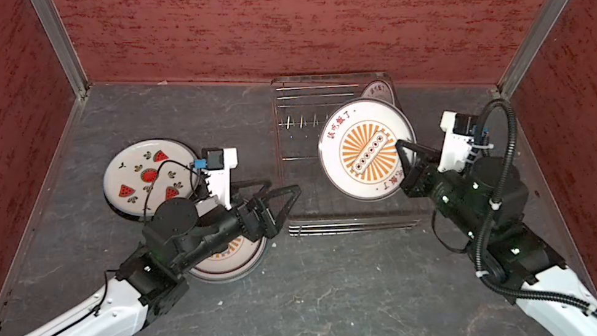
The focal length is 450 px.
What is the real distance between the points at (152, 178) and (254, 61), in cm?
42.4
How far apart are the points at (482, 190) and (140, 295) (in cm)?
45.7
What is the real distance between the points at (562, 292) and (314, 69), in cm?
84.7
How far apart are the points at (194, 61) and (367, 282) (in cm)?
71.4
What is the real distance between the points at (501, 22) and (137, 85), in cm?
97.9
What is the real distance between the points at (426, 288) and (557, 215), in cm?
42.0
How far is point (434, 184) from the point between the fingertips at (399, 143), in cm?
11.5
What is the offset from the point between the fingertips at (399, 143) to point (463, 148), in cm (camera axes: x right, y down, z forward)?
6.5, 0.4, -10.7
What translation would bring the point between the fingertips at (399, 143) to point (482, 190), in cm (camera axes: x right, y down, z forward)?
5.1, 5.3, -19.6
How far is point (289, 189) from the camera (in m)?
0.674
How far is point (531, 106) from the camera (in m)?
1.189
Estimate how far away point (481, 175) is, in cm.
57.0
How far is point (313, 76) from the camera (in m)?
1.230
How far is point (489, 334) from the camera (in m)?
0.830
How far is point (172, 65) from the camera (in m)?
1.230
